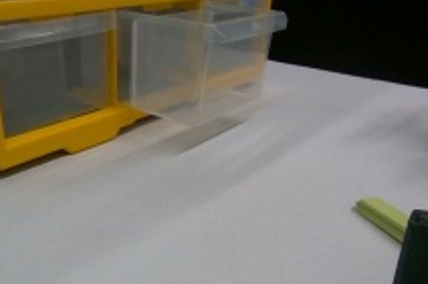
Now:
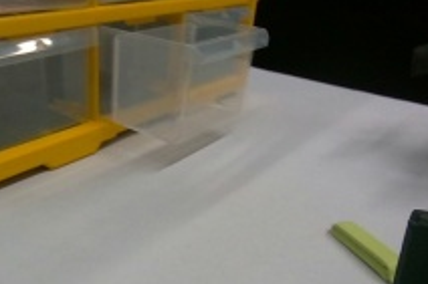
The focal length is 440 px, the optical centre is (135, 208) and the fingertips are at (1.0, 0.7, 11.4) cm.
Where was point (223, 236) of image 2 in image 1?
[244, 215]
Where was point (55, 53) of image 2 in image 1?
[75, 35]
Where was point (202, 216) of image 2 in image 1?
[223, 196]
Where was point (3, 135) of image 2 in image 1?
[23, 121]
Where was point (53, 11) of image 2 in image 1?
out of view
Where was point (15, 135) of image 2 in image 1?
[35, 120]
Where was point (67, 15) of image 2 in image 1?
out of view
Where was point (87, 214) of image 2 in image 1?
[108, 194]
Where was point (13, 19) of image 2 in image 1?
[34, 0]
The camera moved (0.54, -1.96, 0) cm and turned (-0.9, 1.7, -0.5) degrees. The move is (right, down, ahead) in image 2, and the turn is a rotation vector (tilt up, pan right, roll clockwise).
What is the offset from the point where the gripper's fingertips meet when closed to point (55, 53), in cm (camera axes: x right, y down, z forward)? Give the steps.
Same point in image 1: (75, 35)
Lens distortion: small
With the camera's turn undone = (75, 35) rotated by (0.9, -1.7, 0.5) degrees = (63, 26)
Shift in y = 26 - 53 = -27 px
Pixels from centre = 26 - 208 = -182 px
Depth = (focal length * move down - pixels from centre * move ahead) / shift = (440 * (-1.96) - (-182) * 0) / (-27) = (-862.4 - 0) / (-27) = -862.4 / (-27) = 31.9 cm
Right of the camera = (x - centre x) * depth / focal length = (55 - 135) * 31.9 / 440 = -5.8 cm
Down from the camera = (y - centre y) * depth / focal length = (53 - 208) * 31.9 / 440 = -11.2 cm
Offset = (right, down, depth) - fingertips = (-5.8, -11.2, 31.9) - (1.0, 0.7, 11.4) = (-6.8, -11.9, 20.5) cm
Is that point where the fingertips would close? no
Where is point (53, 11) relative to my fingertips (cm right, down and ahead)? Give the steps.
Same point in image 1: out of view, so can't triangulate
Depth ~ 32.1 cm
Right of the camera = (x - centre x) * depth / focal length = (53 - 135) * 32.1 / 440 = -6.0 cm
Down from the camera = (y - centre y) * depth / focal length = (11 - 208) * 32.1 / 440 = -14.4 cm
Offset = (right, down, depth) - fingertips = (-6.0, -14.4, 32.1) - (1.0, 0.7, 11.4) = (-7.0, -15.1, 20.7) cm
Is that point where the fingertips would close? no
